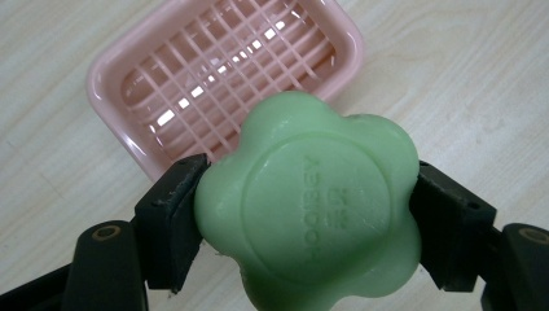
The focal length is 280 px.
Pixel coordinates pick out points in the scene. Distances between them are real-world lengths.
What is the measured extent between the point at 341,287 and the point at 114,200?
0.140 meters

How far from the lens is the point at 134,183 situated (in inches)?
6.33

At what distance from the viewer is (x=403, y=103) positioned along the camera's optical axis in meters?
0.168

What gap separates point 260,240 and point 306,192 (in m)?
0.017

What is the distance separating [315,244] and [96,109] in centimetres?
12.2

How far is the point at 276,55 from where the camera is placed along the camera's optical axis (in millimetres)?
159

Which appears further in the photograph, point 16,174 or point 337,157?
point 16,174

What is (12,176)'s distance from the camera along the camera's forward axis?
0.159m

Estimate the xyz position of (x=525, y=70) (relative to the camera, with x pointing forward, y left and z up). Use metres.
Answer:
(0.171, -0.154, 0.052)

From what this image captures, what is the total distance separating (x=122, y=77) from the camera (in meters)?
0.143

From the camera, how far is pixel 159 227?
67 mm

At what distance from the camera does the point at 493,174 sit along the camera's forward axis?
6.69 inches

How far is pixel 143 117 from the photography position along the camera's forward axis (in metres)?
0.151

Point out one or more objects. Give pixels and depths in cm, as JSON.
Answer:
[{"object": "pink dish", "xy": [223, 78], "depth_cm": 15.7}, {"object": "green flower-shaped soap bar", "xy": [307, 209], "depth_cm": 7.1}]

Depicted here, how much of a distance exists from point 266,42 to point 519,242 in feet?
0.463

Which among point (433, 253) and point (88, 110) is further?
point (88, 110)

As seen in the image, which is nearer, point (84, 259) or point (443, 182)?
point (84, 259)

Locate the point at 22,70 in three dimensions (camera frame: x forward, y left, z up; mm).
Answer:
(160, 145, 49)
